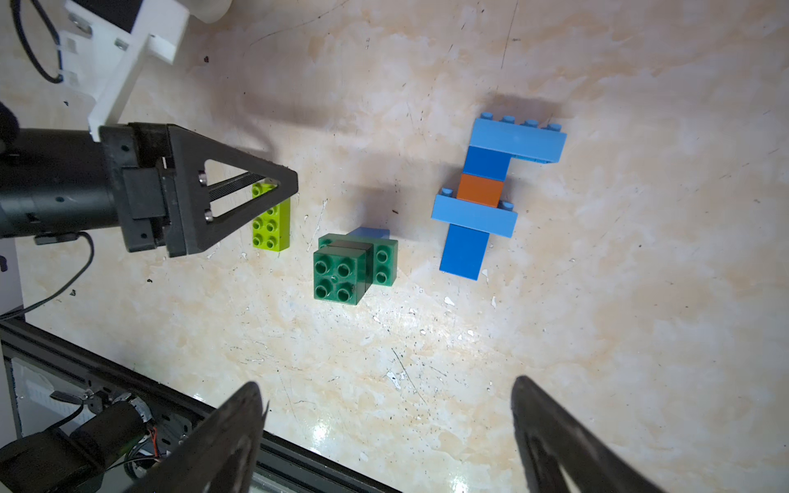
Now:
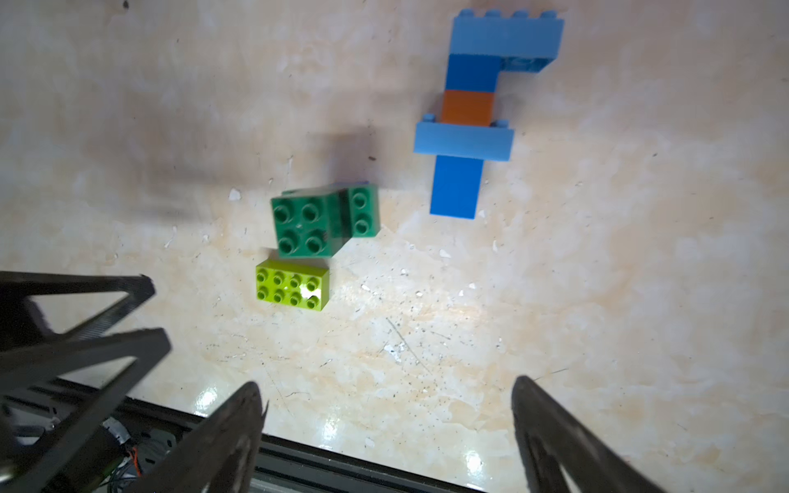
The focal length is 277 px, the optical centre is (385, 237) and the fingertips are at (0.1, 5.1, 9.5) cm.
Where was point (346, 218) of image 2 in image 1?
[369, 268]
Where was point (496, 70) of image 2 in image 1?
[508, 159]
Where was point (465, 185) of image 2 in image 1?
[472, 250]
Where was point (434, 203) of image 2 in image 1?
[444, 261]
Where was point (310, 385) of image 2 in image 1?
[316, 397]
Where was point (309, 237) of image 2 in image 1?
[341, 288]
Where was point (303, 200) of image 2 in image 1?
[340, 259]
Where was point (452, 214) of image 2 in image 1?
[458, 273]
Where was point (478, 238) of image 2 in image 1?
[479, 292]
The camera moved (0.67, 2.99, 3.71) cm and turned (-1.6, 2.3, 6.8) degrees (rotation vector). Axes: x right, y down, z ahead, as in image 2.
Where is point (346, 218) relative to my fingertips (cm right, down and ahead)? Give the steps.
In image 1: (369, 268)
Lens distortion: small, but non-square pixels can throw off triangulation
Estimated depth ≈ 17.4 cm
Right of the camera = (x - centre x) * depth / focal length = (346 - 385) * 17.4 / 277 = -2.4 cm
Down from the camera = (y - centre y) * depth / focal length = (218 - 237) * 17.4 / 277 = -1.2 cm
From the fingertips = (right, down, depth) - fingertips = (-2.4, -1.2, 17.4) - (0.1, 5.1, 9.5) = (-2.5, -6.3, 7.9) cm
Between the fingers? no
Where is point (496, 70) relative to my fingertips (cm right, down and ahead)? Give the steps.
In image 1: (508, 159)
Lens distortion: small
Corrected for the turn = (508, 159) rotated by (1.6, -2.3, -6.8) degrees = (486, 139)
Disparity in y = 139 - 70 = 69 px
Pixels from centre = 139 - 237 = -98 px
Depth = (focal length * move down - pixels from centre * move ahead) / disparity = (277 * 2.99 - (-98) * 3.71) / 69 = (828.23 - (-363.58)) / 69 = 1191.81 / 69 = 17.3 cm
Right of the camera ≈ 6.9 cm
Down from the camera ≈ -9.8 cm
From the fingertips = (right, down, depth) - fingertips = (6.9, -9.8, 17.3) - (0.1, 5.1, 9.5) = (6.8, -14.9, 7.8) cm
Between the fingers? no
